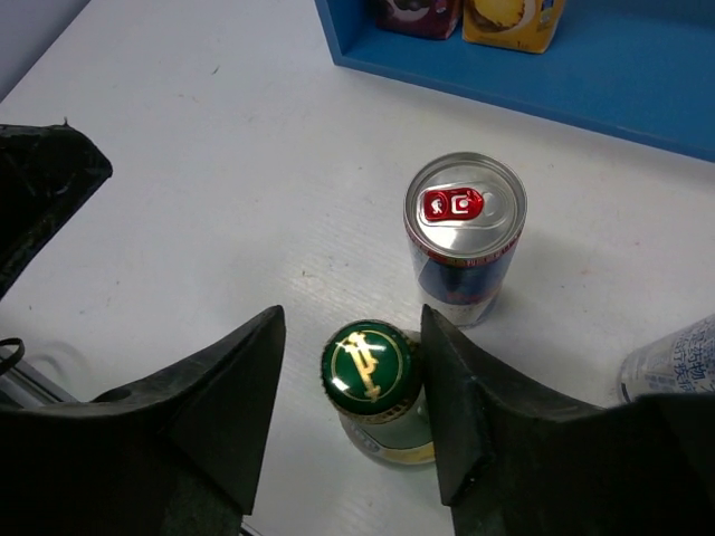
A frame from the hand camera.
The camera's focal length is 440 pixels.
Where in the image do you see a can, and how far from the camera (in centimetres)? (464, 237), 18.3cm
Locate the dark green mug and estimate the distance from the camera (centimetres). I can't tell, because I don't see any dark green mug.
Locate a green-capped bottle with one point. (373, 364)
